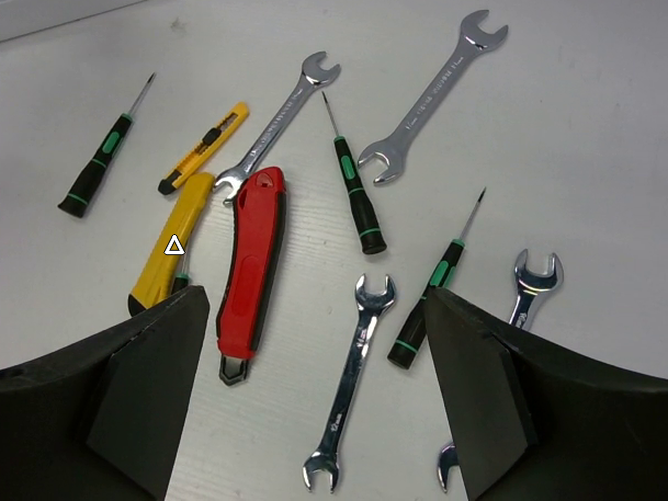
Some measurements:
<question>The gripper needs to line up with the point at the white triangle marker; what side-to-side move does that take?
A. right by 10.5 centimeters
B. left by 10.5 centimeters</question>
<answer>B</answer>
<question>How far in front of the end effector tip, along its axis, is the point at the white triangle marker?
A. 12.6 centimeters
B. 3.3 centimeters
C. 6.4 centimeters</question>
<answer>A</answer>
